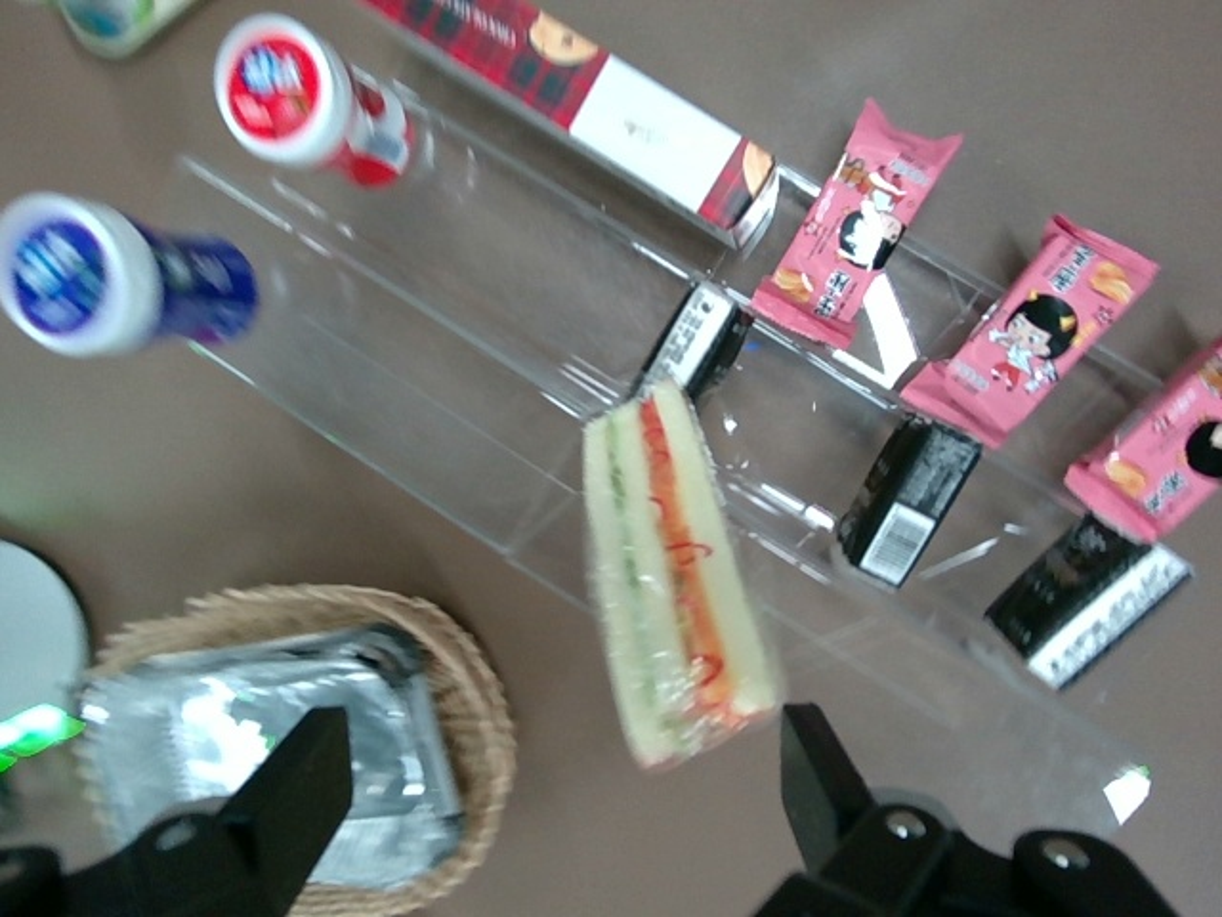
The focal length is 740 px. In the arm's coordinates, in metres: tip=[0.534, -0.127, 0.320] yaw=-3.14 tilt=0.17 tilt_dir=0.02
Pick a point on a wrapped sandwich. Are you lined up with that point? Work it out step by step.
Wrapped sandwich: at (673, 574)
Where the gripper would land: (649, 564)
Gap right in the picture ≈ 0.009 m
Gap up in the picture ≈ -0.002 m
Picture right, in the arm's axes = (cos(yaw), sin(yaw)) = (cos(-3.14), sin(-3.14)) = (-1.000, -0.002)
Picture up, in the arm's axes = (-sin(yaw), cos(yaw)) = (0.002, -1.000)
Move = gap right * picture right + gap up * picture up = 0.009 * (-1.000, -0.002) + (-0.002) * (0.002, -1.000) = (-0.009, 0.002) m
Goal = tip + move = (0.534, -0.127) + (-0.009, 0.002) = (0.525, -0.125) m
Distance to move = sqrt((-0.009)^2 + 0.002^2) = 0.009 m
Lined up (within 0.02 m)? 0.009 < 0.02, so yes
